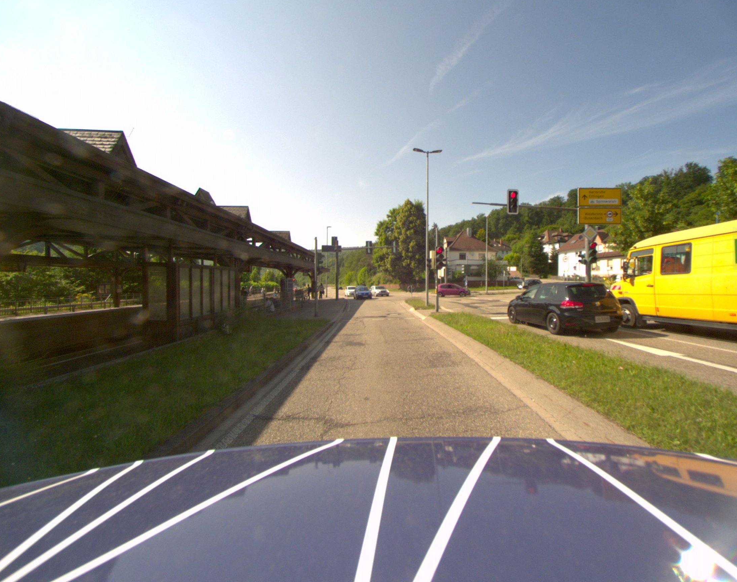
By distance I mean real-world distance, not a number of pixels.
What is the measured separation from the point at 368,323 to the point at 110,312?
19524 mm

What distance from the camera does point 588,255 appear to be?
2234 inches

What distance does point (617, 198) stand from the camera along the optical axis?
585 inches

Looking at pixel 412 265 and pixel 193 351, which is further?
pixel 412 265

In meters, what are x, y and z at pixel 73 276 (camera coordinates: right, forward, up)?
(-27.06, 30.90, 1.40)

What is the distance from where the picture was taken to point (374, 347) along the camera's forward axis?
8.10 metres

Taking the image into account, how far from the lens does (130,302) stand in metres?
28.9

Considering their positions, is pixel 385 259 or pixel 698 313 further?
pixel 385 259

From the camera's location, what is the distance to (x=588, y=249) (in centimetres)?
5754

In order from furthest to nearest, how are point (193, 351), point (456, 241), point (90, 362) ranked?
point (456, 241) → point (90, 362) → point (193, 351)

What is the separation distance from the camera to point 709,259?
6264 millimetres

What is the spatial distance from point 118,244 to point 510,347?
986 centimetres

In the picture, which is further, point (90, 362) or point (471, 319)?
point (471, 319)

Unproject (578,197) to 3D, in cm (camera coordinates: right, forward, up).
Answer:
(1119, 1510, 492)

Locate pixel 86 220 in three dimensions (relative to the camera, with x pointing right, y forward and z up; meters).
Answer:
(-4.76, 5.64, 1.20)

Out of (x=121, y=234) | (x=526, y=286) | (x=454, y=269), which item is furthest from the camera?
(x=454, y=269)

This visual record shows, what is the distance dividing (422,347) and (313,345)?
2963 mm

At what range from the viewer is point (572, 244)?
62.9 meters

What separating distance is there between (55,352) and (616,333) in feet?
61.3

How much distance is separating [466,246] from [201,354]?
196 ft

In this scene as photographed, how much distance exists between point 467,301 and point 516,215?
10.3 metres

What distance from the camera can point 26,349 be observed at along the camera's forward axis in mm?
11531

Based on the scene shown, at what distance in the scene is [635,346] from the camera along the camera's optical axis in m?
6.77
